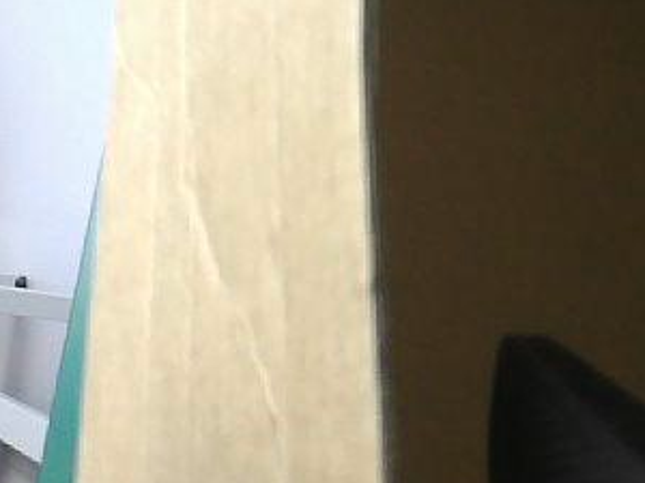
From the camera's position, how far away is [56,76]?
2.910 metres

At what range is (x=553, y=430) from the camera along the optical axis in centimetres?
10.6

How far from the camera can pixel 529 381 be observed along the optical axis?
110 mm

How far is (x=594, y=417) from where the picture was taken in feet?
0.331

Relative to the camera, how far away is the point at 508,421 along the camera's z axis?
117mm

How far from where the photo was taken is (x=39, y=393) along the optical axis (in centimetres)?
280.2

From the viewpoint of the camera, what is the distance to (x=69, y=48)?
112.94 inches

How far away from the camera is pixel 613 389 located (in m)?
0.108
